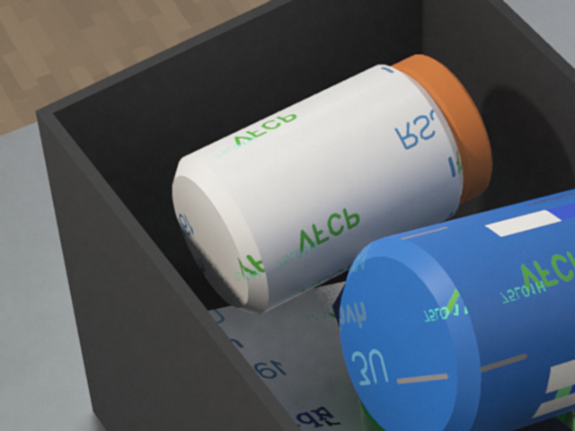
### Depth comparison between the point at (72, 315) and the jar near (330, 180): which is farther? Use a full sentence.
Between the point at (72, 315) and the jar near (330, 180), the object deeper in the scene is the point at (72, 315).

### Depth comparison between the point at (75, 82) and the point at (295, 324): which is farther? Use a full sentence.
Between the point at (75, 82) and the point at (295, 324), the object deeper in the scene is the point at (75, 82).

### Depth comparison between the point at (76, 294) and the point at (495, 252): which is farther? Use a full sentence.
Between the point at (76, 294) and the point at (495, 252), the object deeper in the scene is the point at (76, 294).

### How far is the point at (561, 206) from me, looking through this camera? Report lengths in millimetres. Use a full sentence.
The camera's distance to the point at (561, 206) comes out to 787 mm.

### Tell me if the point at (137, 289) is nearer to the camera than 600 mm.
No

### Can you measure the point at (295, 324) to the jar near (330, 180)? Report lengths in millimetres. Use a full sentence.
A straight line from the point at (295, 324) to the jar near (330, 180) would be 158 mm long.

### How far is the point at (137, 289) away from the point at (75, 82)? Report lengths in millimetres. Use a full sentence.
The direct distance between the point at (137, 289) and the point at (75, 82) works out to 1477 mm.

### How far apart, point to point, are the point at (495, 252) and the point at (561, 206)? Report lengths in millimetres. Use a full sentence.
The segment joining the point at (495, 252) and the point at (561, 206) has a length of 50 mm.

